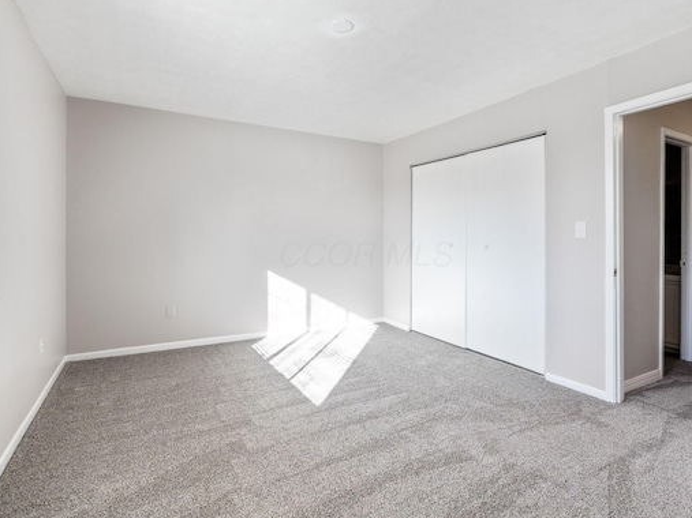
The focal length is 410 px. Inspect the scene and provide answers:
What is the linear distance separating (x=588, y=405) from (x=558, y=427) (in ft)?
1.64

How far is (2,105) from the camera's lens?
6.98ft

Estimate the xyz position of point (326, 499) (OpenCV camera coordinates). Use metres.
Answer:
(-0.08, 1.09, 1.86)

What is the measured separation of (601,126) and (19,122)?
148 inches

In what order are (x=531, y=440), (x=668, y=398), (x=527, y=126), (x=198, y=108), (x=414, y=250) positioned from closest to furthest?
(x=531, y=440), (x=668, y=398), (x=527, y=126), (x=198, y=108), (x=414, y=250)

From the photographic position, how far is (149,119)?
417 cm

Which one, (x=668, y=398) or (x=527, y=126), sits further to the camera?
(x=527, y=126)

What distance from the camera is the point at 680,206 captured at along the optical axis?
4.07 metres

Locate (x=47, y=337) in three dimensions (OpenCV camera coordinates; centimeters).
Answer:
(-224, 59, 318)

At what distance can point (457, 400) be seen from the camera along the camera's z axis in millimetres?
2941

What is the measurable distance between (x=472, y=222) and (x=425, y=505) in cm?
292

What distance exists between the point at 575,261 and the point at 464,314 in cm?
143

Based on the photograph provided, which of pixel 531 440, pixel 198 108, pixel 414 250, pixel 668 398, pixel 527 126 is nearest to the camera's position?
pixel 531 440

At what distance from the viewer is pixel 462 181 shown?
425 cm

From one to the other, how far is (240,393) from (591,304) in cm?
274

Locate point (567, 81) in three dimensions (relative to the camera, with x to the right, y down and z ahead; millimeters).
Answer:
(1744, -1403, 3089)

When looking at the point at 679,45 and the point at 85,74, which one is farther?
the point at 85,74

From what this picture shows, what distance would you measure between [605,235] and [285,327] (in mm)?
3471

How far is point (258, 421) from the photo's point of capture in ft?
8.71

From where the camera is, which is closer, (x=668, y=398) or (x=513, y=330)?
(x=668, y=398)

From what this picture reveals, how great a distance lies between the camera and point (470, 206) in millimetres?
4158

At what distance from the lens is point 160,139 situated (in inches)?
166

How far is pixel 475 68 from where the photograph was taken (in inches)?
119
